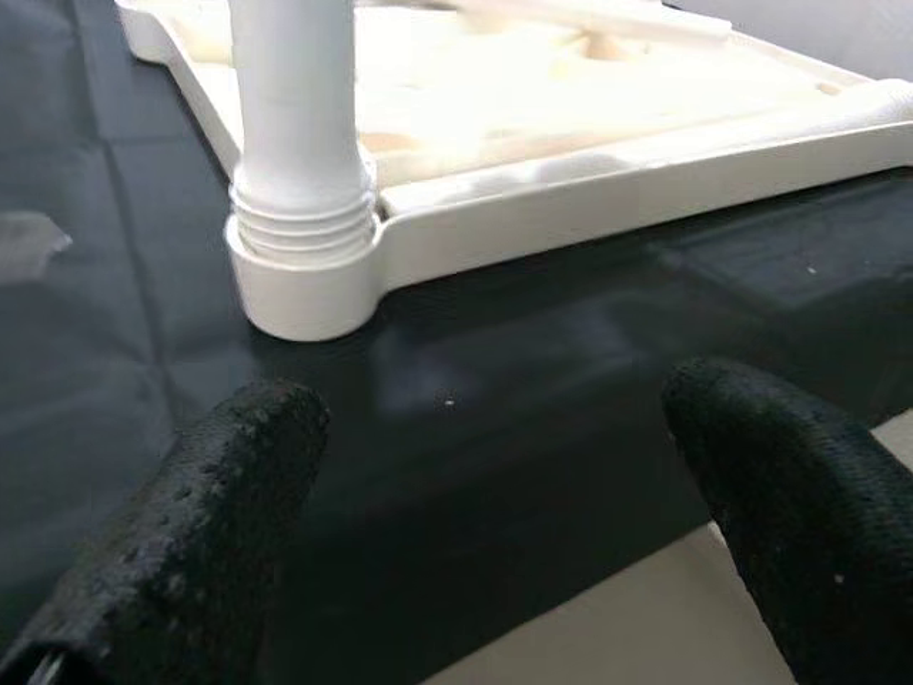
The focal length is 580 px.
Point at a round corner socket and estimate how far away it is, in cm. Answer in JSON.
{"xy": [296, 303], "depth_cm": 20.4}
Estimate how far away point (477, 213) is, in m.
0.247
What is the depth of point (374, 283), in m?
0.226
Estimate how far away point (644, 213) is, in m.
0.296
